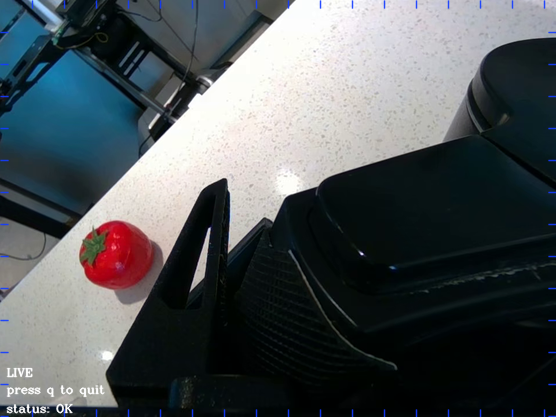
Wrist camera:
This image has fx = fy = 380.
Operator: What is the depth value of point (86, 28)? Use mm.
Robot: 942
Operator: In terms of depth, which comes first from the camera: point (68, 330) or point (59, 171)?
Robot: point (68, 330)
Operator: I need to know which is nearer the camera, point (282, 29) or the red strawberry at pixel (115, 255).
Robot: red strawberry at pixel (115, 255)
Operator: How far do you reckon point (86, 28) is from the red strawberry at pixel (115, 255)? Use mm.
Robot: 827
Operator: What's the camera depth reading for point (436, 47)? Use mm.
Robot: 404
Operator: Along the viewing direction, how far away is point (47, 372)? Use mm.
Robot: 439
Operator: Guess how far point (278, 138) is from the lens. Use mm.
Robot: 440
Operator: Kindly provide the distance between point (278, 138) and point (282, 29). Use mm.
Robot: 169
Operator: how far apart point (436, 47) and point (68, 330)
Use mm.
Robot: 538
